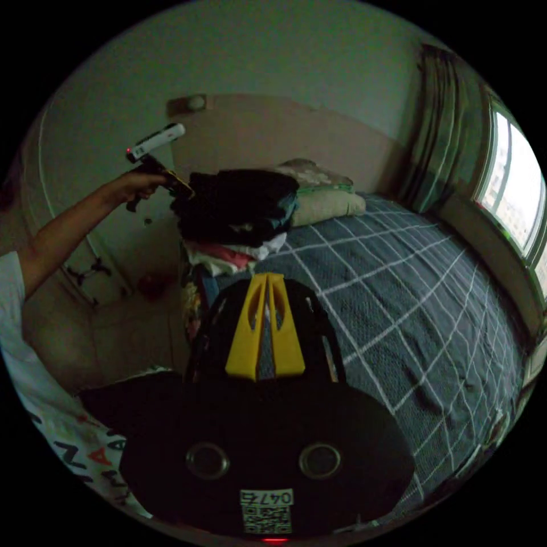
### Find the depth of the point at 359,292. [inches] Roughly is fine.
approximately 21 inches

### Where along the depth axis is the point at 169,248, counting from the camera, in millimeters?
approximately 1157 millimeters

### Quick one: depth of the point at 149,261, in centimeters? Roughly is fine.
approximately 114 centimeters

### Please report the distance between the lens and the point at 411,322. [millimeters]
approximately 455 millimeters

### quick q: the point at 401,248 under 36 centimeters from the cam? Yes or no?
no

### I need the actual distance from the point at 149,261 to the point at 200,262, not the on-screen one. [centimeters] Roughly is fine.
approximately 102 centimeters

